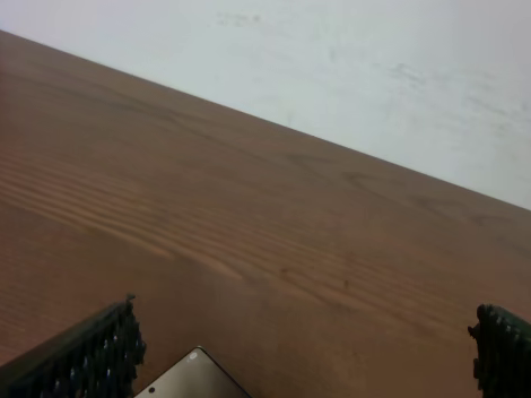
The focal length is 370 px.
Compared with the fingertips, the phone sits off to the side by 3 in left.
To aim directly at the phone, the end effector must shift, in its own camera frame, down.
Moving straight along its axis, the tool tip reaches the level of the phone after 3 in.
